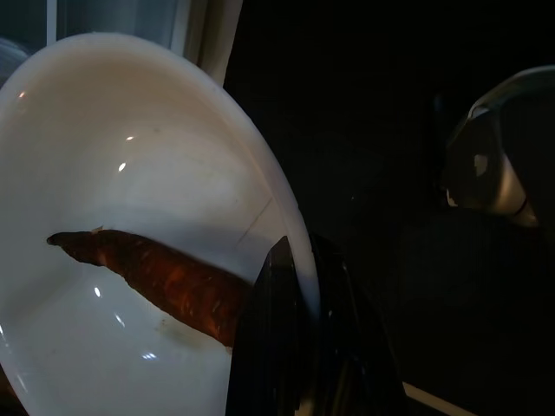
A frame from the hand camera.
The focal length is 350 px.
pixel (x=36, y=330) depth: 153 mm
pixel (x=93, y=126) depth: 130 mm
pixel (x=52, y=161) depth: 138 mm
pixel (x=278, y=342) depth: 67 mm
